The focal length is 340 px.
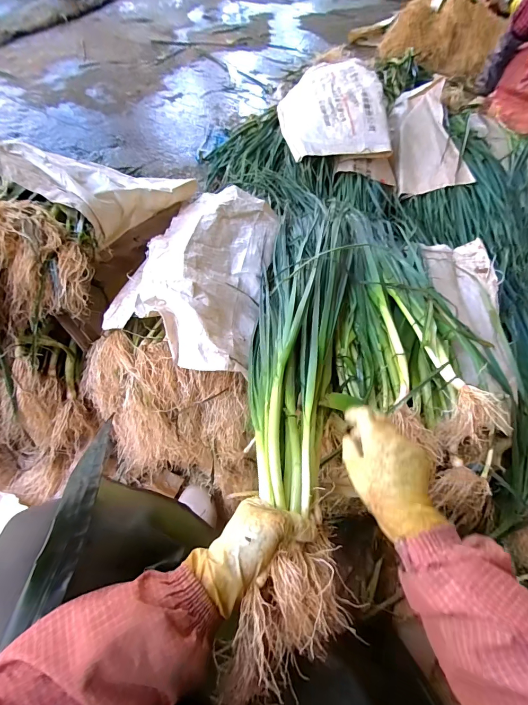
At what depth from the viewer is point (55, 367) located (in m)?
0.65

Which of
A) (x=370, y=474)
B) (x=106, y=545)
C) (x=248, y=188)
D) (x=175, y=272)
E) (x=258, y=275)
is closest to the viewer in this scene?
(x=106, y=545)

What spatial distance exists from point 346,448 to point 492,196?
108.3 centimetres

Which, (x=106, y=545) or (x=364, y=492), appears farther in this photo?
(x=364, y=492)

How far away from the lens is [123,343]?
1.926ft

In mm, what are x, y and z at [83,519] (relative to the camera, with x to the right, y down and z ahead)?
(-171, 158, 322)

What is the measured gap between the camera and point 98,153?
1441mm

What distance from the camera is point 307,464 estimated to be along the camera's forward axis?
397mm

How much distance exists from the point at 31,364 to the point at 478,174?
1327 mm

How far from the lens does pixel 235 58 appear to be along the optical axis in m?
2.11

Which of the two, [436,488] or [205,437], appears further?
[205,437]

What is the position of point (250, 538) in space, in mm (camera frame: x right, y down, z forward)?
(-13, 177, 326)

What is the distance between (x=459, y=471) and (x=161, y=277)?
1.812 ft

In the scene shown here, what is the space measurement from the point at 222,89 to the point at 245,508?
7.115ft

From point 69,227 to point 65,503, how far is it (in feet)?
1.71

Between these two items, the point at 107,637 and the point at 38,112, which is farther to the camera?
the point at 38,112

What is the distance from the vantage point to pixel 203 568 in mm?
308

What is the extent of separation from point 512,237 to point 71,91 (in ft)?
6.70

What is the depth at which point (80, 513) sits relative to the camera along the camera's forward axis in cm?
32.5

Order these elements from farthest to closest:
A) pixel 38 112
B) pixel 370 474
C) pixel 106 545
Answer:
pixel 38 112 → pixel 370 474 → pixel 106 545

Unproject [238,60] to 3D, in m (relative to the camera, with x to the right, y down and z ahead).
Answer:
(-0.154, -1.785, 2.084)

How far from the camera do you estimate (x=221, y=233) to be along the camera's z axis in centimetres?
72.1

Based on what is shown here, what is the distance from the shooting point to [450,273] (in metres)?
0.83
